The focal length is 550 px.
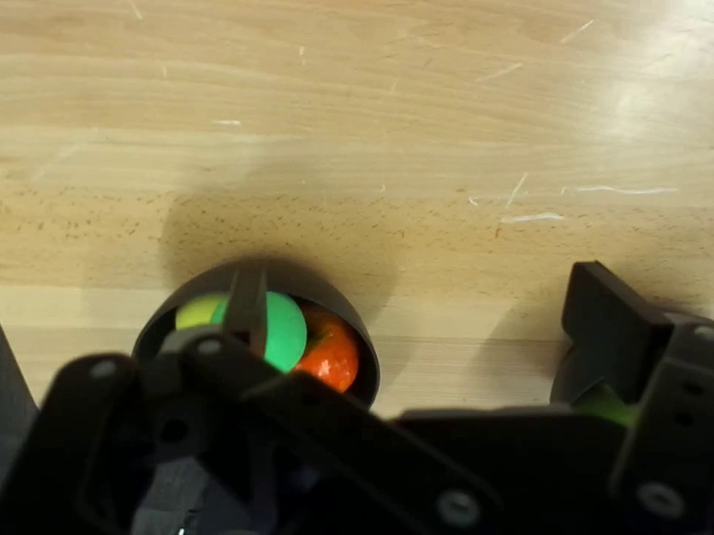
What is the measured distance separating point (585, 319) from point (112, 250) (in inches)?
12.98

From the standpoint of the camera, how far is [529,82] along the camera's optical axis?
31.8 cm

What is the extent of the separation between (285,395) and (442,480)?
0.096 feet

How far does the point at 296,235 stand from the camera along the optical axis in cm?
37.3

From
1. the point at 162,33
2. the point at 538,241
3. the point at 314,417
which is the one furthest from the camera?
the point at 538,241

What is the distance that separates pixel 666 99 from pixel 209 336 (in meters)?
0.32

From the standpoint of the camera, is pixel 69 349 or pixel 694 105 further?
pixel 69 349

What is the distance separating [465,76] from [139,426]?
0.911 feet

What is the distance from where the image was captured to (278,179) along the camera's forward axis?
1.153 ft

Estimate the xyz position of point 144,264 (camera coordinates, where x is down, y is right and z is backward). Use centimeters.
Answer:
(-0.2, -15.3, -38.8)

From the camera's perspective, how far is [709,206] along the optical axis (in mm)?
362

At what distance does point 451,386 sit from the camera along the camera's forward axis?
17.71 inches

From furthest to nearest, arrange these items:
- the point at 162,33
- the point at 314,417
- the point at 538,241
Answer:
the point at 538,241, the point at 162,33, the point at 314,417

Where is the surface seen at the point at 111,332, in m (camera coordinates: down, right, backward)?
(0.051, -0.193, -0.423)

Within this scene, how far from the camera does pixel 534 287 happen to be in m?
0.40

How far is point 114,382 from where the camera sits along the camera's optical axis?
0.316 ft

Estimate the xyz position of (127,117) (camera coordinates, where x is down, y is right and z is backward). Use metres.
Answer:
(-0.093, -0.142, -0.333)

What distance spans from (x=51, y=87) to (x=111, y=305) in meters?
0.16

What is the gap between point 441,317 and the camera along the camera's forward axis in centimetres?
40.9

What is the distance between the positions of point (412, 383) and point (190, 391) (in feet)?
1.18

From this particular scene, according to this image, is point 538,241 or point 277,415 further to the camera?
point 538,241

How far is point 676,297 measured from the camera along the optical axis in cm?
40.2

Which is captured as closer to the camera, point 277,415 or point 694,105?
point 277,415
